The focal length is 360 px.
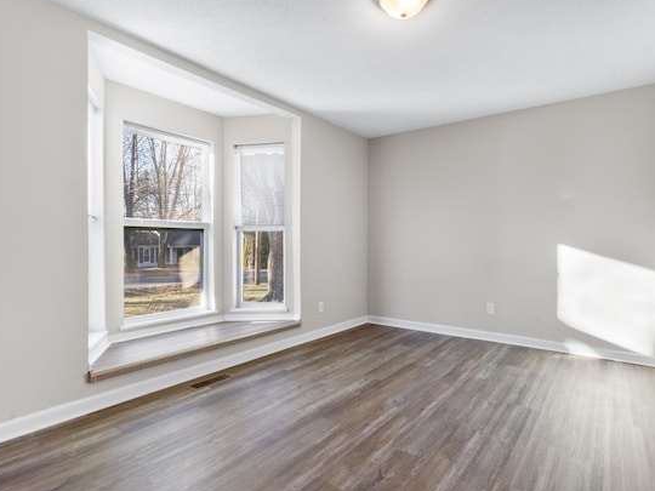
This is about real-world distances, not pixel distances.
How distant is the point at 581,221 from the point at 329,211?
2.67 m

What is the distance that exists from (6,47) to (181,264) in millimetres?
2236

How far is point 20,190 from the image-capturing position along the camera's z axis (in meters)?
2.17

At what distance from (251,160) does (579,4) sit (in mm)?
3255

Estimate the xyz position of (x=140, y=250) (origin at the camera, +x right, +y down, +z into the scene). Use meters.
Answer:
(-1.82, 0.05, 3.63)

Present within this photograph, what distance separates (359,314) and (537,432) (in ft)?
9.55

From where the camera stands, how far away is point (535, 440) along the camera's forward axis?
1.94 meters

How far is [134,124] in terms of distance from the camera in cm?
353

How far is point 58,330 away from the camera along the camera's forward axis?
2313mm

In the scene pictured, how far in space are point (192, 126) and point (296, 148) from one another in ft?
3.64

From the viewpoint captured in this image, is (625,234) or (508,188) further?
(508,188)

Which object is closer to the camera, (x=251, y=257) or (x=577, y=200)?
(x=577, y=200)

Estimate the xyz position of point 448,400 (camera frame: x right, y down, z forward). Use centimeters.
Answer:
(87, 111, 247)

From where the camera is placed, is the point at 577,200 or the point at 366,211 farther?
the point at 366,211

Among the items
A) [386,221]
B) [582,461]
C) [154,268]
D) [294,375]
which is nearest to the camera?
[582,461]

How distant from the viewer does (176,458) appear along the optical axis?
6.21 ft

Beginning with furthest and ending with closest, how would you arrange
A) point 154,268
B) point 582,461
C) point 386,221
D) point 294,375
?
point 386,221 → point 154,268 → point 294,375 → point 582,461

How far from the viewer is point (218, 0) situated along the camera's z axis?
7.16 feet

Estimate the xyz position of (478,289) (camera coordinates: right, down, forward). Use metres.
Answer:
(1.76, 0.51, 4.01)

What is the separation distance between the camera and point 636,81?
117 inches

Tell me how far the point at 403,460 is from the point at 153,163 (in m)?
3.44

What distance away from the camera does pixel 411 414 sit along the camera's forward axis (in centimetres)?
229

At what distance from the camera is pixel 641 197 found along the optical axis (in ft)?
10.0
